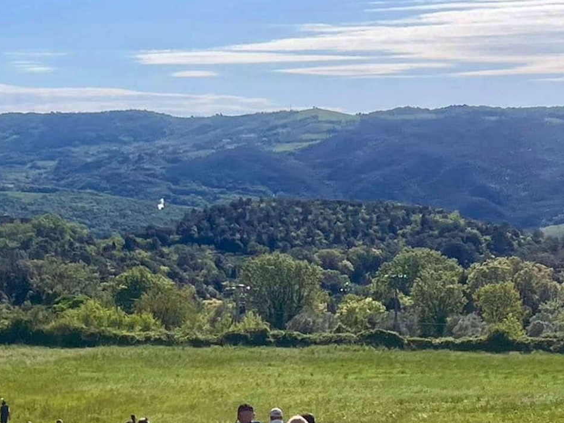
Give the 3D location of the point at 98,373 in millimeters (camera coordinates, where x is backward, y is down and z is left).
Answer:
(-65644, 9523, 10746)

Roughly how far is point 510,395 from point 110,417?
18.5 metres

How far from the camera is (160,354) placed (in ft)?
257

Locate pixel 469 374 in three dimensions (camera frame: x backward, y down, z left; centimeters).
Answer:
(-6397, 942, -1078)

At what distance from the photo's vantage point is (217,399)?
48208 millimetres

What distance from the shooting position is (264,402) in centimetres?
4808

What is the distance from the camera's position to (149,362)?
73.5m

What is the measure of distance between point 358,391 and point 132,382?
1287 centimetres

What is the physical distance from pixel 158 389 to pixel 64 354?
2617cm

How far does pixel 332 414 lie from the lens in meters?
42.5

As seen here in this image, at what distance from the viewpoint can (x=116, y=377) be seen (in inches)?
2483

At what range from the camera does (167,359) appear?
7542 centimetres

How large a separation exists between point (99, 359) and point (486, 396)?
108 ft

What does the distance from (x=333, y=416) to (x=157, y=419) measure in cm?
663

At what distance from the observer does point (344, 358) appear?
75.4 metres

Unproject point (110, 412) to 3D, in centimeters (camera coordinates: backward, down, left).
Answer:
(-4376, 786, 672)

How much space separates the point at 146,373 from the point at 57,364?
8.70 meters

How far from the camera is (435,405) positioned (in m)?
45.1
